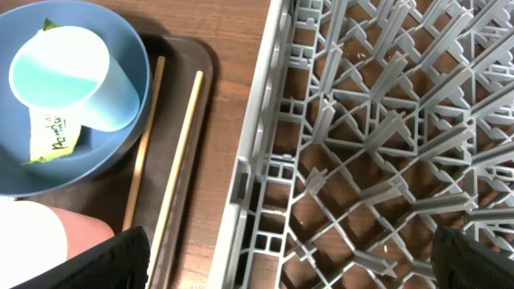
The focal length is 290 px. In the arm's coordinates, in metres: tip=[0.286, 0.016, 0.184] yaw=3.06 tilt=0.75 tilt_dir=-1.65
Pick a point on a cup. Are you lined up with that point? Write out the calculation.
Cup: at (68, 79)
Spot straight below the gripper: (285, 245)
Error right in the picture ≈ -0.199 m
Error up in the picture ≈ 0.142 m
Picture right, in the arm's axes = (cos(yaw), sin(yaw)) = (cos(3.06), sin(3.06)) = (-0.997, 0.082)
Picture up, in the arm's axes = (-sin(yaw), cos(yaw)) = (-0.082, -0.997)
Move = error right × picture right + error up × picture up = -0.199 × (-0.997, 0.082) + 0.142 × (-0.082, -0.997) = (0.187, -0.158) m
Target = tip + move = (0.286, 0.016) + (0.187, -0.158) = (0.473, -0.142) m
Distance to move = √(0.187² + (-0.158)²) = 0.245 m
Lined up (within 0.02 m)? 0.245 ≥ 0.02, so no
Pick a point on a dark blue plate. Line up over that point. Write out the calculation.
Dark blue plate: at (27, 179)
Spot straight below the gripper: (285, 245)
Error right in the picture ≈ -0.244 m
Error up in the picture ≈ 0.056 m
Picture right, in the arm's axes = (cos(yaw), sin(yaw)) = (cos(3.06), sin(3.06)) = (-0.997, 0.082)
Picture up, in the arm's axes = (-sin(yaw), cos(yaw)) = (-0.082, -0.997)
Move = error right × picture right + error up × picture up = -0.244 × (-0.997, 0.082) + 0.056 × (-0.082, -0.997) = (0.239, -0.076) m
Target = tip + move = (0.286, 0.016) + (0.239, -0.076) = (0.525, -0.060) m
Distance to move = √(0.239² + (-0.076)²) = 0.251 m
Already lined up (within 0.02 m)? 0.251 ≥ 0.02, so no
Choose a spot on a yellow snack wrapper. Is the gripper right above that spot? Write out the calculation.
Yellow snack wrapper: at (55, 130)
Spot straight below the gripper: (285, 245)
Error right in the picture ≈ -0.233 m
Error up in the picture ≈ 0.107 m
Picture right, in the arm's axes = (cos(yaw), sin(yaw)) = (cos(3.06), sin(3.06)) = (-0.997, 0.082)
Picture up, in the arm's axes = (-sin(yaw), cos(yaw)) = (-0.082, -0.997)
Move = error right × picture right + error up × picture up = -0.233 × (-0.997, 0.082) + 0.107 × (-0.082, -0.997) = (0.224, -0.126) m
Target = tip + move = (0.286, 0.016) + (0.224, -0.126) = (0.510, -0.110) m
Distance to move = √(0.224² + (-0.126)²) = 0.257 m
Lined up (within 0.02 m)? 0.257 ≥ 0.02, so no
